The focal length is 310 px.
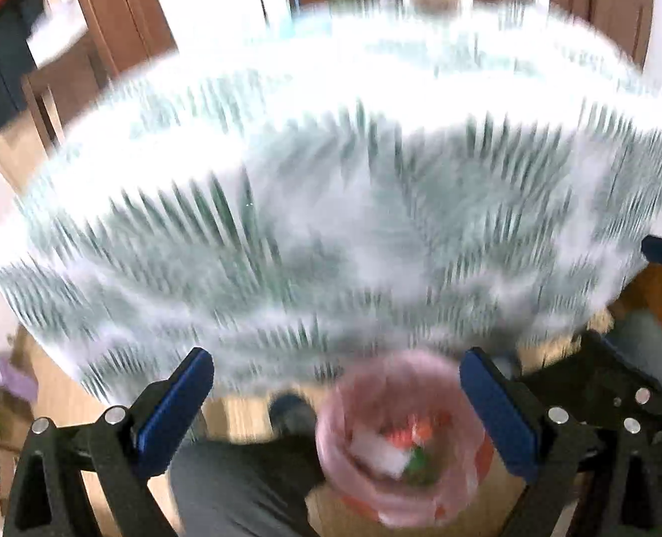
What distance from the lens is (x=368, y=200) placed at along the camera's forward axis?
0.553 ft

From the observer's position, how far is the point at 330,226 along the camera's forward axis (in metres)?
0.182

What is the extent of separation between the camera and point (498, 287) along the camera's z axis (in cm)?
29.8

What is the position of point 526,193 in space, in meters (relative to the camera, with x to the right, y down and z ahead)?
(0.133, -0.051, 0.174)

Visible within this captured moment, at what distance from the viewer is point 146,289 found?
210mm

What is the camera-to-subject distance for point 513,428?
0.066 meters

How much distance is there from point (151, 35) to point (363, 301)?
23.77 inches

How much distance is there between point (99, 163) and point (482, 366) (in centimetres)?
24.3

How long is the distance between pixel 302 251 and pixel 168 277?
3.97 inches

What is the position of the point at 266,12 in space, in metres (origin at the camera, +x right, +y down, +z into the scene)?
(-0.108, -0.428, 0.373)

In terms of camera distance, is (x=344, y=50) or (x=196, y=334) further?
(x=196, y=334)

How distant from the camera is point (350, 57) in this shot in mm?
180

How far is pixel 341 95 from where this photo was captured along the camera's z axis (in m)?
0.140

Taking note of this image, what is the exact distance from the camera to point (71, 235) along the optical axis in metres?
0.149

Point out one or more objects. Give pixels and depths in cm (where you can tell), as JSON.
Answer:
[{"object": "leaf-print tablecloth", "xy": [338, 213], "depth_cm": 17.4}, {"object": "pink-lined bin", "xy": [402, 448]}]

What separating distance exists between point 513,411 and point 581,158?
0.608 ft

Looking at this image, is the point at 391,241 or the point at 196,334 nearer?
the point at 391,241

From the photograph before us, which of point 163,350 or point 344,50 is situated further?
point 163,350
